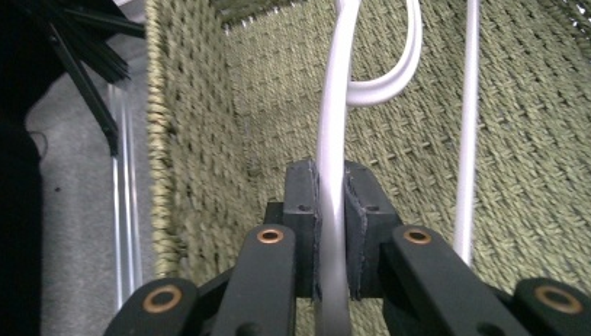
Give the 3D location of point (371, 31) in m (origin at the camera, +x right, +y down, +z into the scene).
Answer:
(0.062, -0.111, 0.257)

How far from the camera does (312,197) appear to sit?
86 millimetres

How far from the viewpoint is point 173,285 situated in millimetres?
61

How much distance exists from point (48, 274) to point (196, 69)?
3.612 feet

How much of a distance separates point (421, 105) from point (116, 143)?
110.8cm

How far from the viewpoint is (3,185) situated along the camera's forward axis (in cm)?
92.2

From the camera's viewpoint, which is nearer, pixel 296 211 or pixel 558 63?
pixel 296 211

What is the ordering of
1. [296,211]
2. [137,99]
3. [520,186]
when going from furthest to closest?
1. [137,99]
2. [520,186]
3. [296,211]

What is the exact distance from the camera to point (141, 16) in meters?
1.301

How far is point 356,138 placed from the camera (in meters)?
0.227

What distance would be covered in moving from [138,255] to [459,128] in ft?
3.102

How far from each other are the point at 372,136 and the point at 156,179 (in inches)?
6.15

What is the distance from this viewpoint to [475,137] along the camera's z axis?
0.675 ft

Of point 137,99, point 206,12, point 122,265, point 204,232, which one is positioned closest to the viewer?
point 204,232

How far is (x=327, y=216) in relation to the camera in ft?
0.305

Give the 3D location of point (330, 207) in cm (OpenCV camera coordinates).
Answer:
(1.0, 1.2, 9.3)

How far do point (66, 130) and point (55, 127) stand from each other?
0.184 ft

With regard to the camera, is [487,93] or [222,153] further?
[487,93]

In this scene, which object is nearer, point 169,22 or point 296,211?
point 296,211

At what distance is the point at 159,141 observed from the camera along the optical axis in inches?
4.64

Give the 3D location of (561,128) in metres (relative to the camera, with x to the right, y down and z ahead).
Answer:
(0.167, -0.025, 0.197)

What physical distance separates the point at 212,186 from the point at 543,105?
0.705 ft

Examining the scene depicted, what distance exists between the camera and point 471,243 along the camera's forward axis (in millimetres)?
184
